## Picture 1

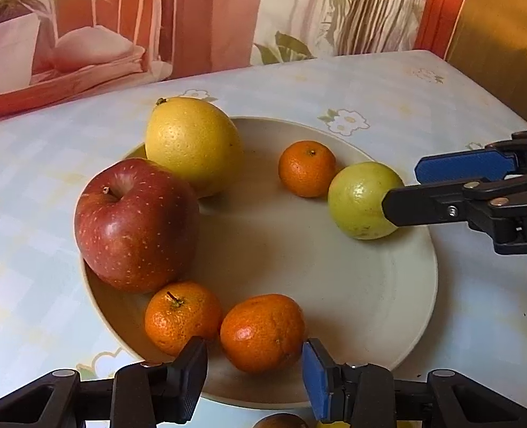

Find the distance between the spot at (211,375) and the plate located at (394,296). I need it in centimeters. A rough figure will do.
Around 11 centimeters
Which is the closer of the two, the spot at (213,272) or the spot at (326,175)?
The spot at (213,272)
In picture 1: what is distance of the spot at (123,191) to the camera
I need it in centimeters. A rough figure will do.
Around 17 centimeters
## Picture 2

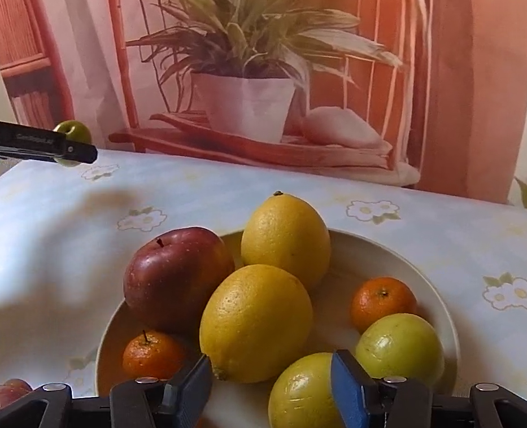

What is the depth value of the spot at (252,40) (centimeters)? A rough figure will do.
Around 45 centimeters
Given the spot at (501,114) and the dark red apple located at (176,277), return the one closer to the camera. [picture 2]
The dark red apple located at (176,277)
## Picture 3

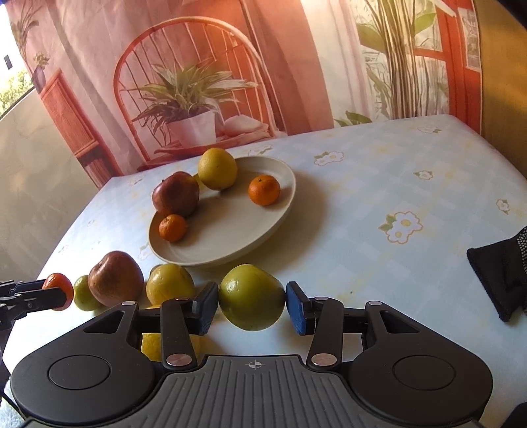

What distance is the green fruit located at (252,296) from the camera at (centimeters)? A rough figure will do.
Around 13 centimeters
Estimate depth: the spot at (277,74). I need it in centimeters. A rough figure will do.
Around 43 centimeters
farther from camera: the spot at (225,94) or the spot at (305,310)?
The spot at (225,94)
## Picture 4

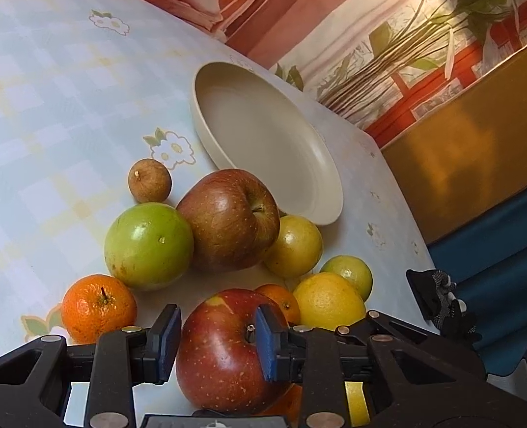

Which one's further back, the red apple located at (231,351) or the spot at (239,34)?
The spot at (239,34)
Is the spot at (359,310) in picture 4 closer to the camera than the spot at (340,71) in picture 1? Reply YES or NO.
YES
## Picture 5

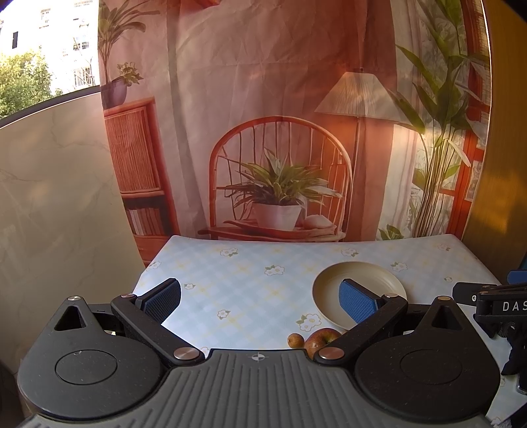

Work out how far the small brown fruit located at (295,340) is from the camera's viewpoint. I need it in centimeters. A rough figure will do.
Around 37 centimeters
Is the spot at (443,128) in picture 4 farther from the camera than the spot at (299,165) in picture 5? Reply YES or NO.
YES
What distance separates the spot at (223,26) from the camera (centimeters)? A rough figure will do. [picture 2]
Around 46 centimeters
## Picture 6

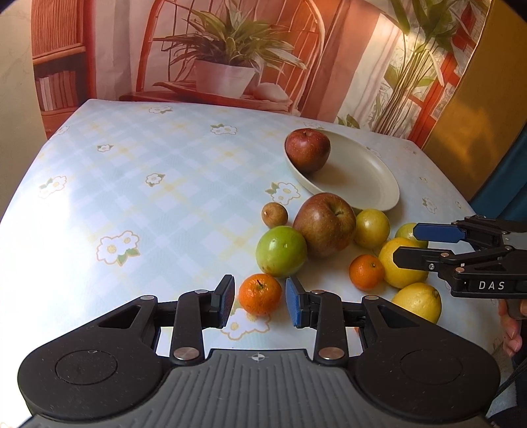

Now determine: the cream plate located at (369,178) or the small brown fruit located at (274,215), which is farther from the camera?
The cream plate
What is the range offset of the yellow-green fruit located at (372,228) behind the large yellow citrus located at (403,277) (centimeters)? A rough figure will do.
Around 4 centimeters
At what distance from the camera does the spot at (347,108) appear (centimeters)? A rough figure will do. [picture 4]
Around 77 centimeters
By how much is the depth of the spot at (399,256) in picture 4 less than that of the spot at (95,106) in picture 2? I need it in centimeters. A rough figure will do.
11 centimeters
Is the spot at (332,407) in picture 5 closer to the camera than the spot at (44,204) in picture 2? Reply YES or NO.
YES
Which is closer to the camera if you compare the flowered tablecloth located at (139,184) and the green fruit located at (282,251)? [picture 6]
The green fruit
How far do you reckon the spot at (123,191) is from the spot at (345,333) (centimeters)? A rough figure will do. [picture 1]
Around 13 centimeters
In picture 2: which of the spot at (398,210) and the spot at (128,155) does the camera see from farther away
The spot at (128,155)
